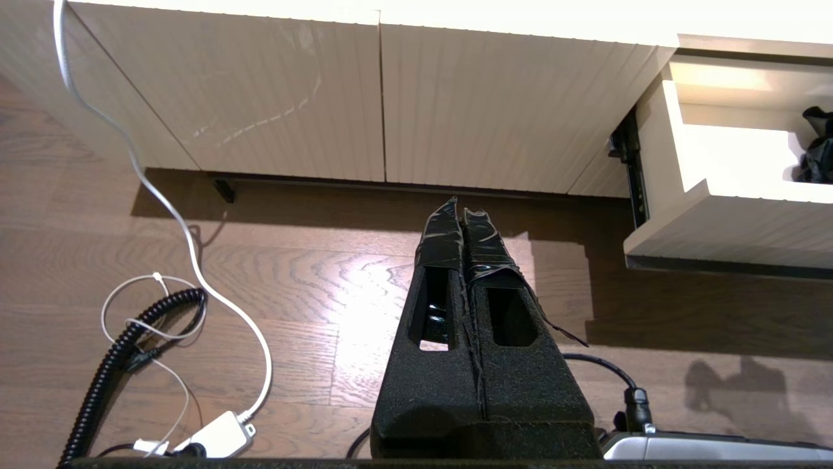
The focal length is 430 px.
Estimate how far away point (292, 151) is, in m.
0.640
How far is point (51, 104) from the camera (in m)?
0.574
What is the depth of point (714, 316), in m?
0.777
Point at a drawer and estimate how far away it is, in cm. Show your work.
Position in the image: (727, 134)
Opposite edges: (728, 261), (740, 60)
Size in pixels = sqrt((740 - 728)^2 + (261 - 60)^2) = 201 px
Real size ≈ 23.0 cm
Distance = focal length * real size / size in pixels = 430 * 23.0 / 201 = 49.2 cm
